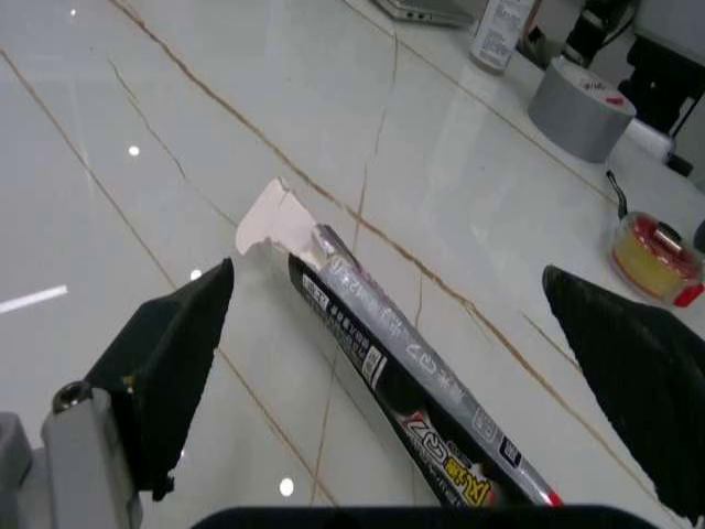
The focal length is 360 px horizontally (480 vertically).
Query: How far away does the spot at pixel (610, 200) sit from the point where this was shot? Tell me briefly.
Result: Roughly 13.0 in.
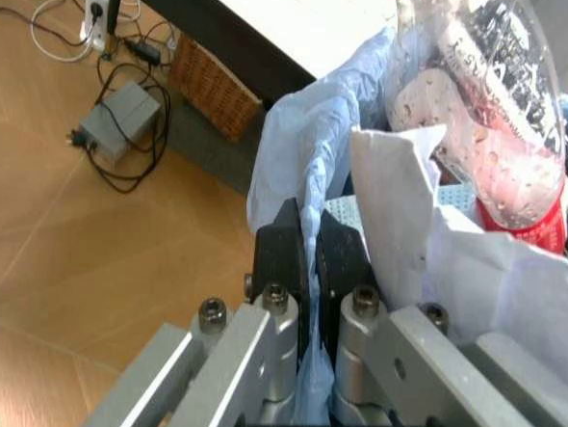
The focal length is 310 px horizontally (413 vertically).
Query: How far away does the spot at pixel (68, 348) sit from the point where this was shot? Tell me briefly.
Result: Roughly 28.0 in.
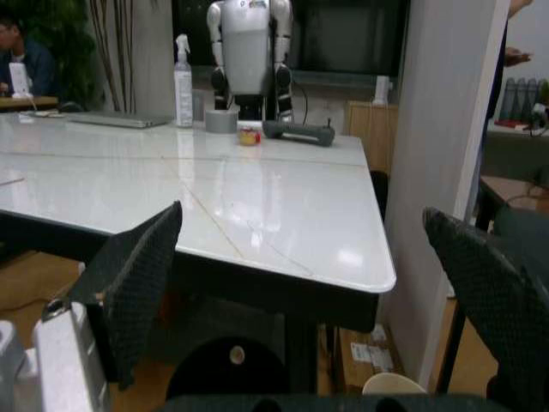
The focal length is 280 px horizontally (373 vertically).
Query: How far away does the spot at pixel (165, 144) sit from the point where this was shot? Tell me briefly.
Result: Roughly 25.9 in.
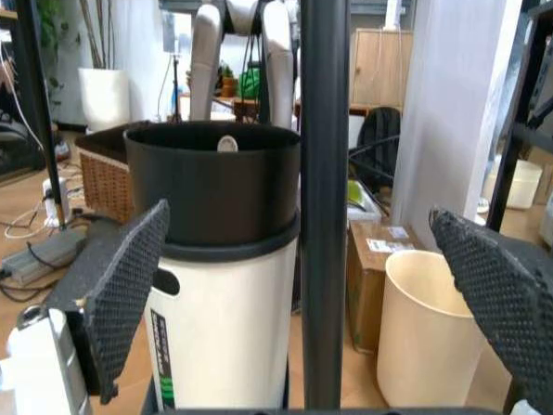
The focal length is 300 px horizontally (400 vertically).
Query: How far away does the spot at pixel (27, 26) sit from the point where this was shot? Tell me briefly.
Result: Roughly 41.3 in.
